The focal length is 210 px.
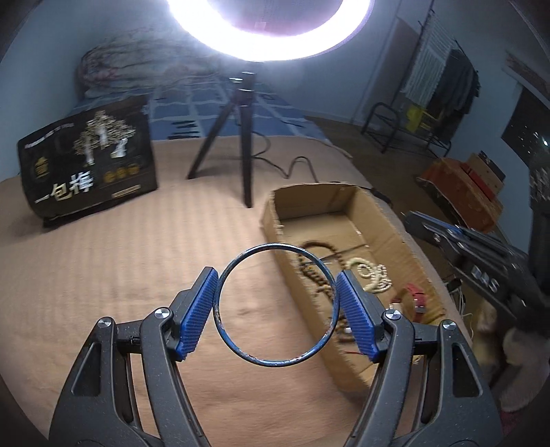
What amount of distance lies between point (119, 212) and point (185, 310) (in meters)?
0.276

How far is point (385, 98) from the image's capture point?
5.899 ft

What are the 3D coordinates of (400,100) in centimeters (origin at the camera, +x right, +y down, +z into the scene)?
(137.5, -127.0, 177.1)

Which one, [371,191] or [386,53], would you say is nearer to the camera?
[371,191]

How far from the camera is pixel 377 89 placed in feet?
5.556

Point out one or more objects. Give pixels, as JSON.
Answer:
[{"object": "black bag", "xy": [90, 164]}]

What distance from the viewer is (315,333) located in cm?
20.1

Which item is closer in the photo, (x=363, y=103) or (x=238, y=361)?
(x=238, y=361)

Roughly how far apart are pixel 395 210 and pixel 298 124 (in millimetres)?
776

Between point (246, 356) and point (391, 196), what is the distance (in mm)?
1309

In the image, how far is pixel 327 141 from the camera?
62.0 cm

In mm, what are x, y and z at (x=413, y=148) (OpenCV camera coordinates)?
(1709, -841, 2123)

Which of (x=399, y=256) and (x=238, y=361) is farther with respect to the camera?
(x=399, y=256)

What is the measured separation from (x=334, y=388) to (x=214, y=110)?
0.741m

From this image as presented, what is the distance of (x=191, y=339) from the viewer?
0.072m

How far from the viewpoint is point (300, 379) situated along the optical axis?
176 millimetres

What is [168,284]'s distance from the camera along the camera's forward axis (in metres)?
0.216

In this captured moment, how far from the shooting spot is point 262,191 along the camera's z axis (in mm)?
368
